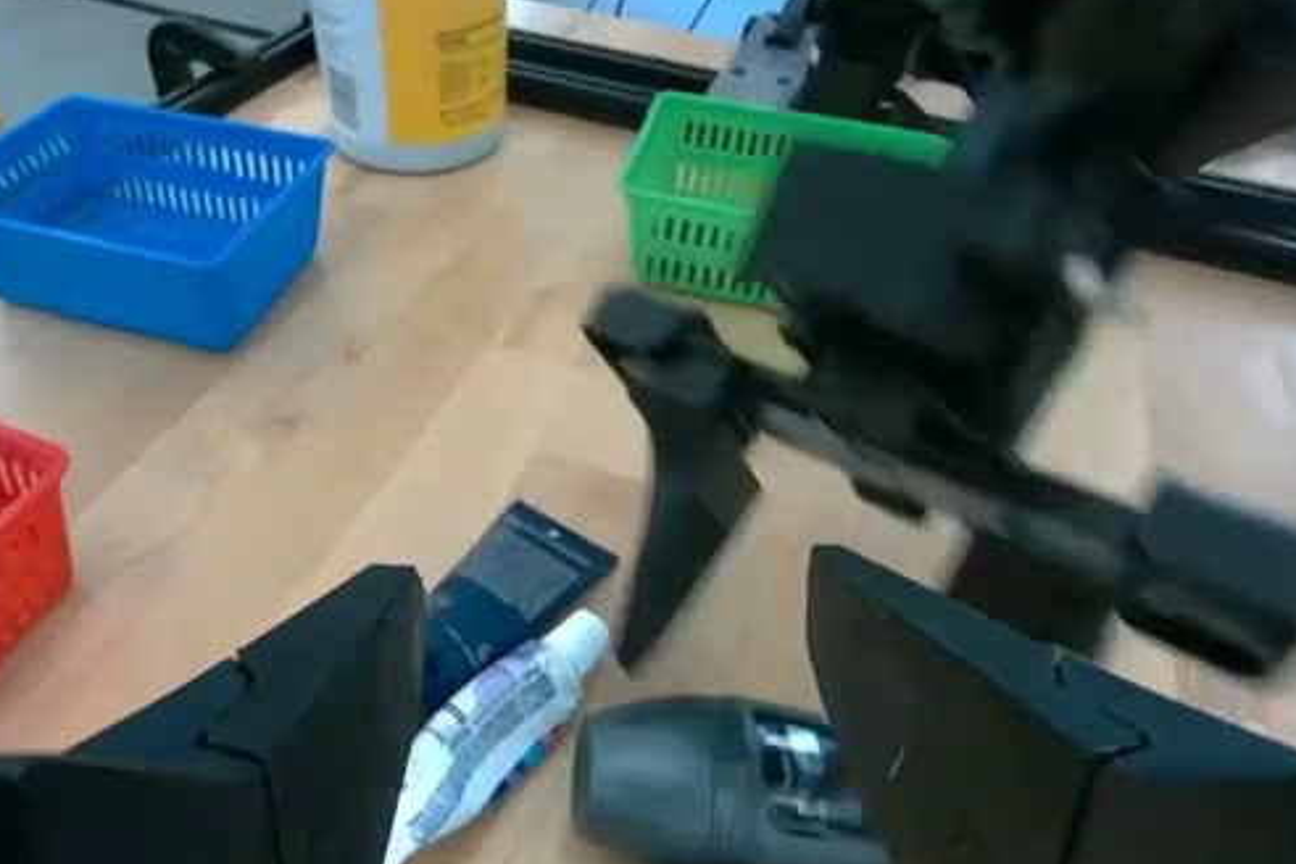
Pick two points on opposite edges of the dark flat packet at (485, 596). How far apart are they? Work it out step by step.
True size: about 3.4 cm
Edges: (457, 565), (526, 641)
Apparent size = sqrt((526 - 457)^2 + (641 - 565)^2) = 103 px
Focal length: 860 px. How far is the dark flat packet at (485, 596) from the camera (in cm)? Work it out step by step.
Depth = focal length * true size / apparent size = 860 * 3.4 / 103 = 28.4 cm
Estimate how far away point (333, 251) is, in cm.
44.1
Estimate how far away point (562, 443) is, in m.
0.349
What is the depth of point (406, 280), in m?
0.426
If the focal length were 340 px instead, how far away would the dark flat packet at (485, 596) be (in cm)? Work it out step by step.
Depth = focal length * true size / apparent size = 340 * 3.4 / 103 = 11.2 cm
